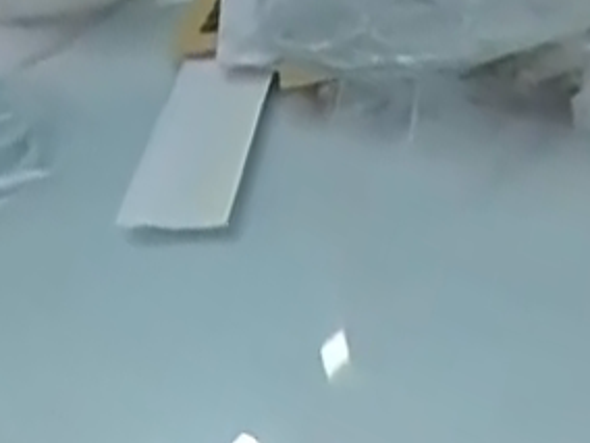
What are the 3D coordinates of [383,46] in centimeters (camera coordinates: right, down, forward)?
(4.3, -8.5, 63.7)

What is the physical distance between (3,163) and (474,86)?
0.776 ft

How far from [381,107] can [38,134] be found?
18.3cm

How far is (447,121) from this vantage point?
602mm

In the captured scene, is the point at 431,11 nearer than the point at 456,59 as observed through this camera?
No

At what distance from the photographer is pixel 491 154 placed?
0.596 metres

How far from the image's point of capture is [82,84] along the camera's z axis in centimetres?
72.0

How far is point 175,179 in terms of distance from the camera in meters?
0.616

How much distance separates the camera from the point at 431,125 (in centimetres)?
60.0

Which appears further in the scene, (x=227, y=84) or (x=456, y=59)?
(x=227, y=84)

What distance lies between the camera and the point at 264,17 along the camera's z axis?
28.56 inches

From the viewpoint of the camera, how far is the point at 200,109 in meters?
0.670

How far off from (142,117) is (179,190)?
93 mm

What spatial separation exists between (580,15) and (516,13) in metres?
0.037

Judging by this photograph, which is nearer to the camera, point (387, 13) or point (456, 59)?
point (456, 59)

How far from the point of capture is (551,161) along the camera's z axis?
1.929ft

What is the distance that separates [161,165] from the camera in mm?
634

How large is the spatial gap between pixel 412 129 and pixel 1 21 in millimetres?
328

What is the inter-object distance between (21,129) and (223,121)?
10.7 cm

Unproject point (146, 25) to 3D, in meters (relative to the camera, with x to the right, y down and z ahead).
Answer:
(-0.087, -0.115, 0.775)

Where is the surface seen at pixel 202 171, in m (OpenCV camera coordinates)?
(-0.043, -0.024, 0.621)
